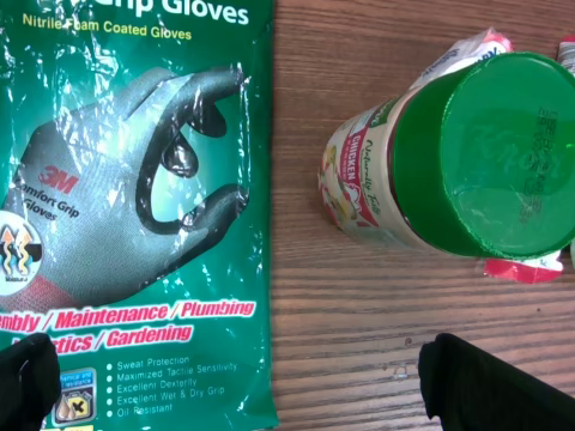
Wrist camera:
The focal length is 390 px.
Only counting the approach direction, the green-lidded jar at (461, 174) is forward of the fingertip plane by 4.0cm.
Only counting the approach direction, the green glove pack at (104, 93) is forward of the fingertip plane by 9.0cm.
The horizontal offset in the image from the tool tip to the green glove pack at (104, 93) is 5.6cm left.
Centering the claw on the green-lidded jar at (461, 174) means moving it 6.6cm right and 3.2cm up.
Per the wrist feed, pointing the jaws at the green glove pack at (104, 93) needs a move up.
